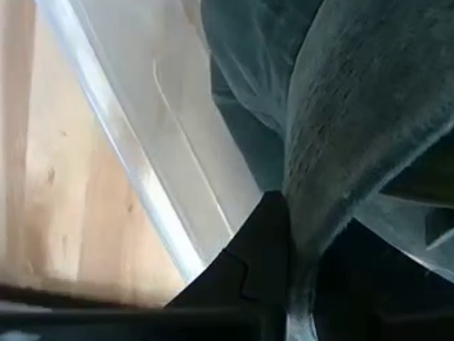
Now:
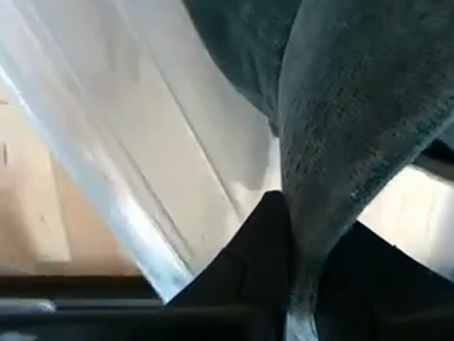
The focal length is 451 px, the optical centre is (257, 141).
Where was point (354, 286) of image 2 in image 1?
on the gripper
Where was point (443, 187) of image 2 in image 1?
hidden
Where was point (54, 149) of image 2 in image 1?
[93, 179]
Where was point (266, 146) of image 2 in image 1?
hidden
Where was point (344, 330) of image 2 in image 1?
on the gripper
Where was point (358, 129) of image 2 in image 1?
on the gripper
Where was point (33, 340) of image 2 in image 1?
on the gripper
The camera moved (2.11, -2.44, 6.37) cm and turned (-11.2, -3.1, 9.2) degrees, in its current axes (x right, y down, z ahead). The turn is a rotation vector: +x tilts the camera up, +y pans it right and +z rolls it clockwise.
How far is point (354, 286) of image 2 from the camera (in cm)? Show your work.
In image 1: it moves with the camera, so can't triangulate
Depth by eye ≈ 6.8 cm
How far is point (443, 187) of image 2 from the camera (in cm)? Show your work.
In image 1: hidden, so can't triangulate
Depth by eye ≈ 29.1 cm
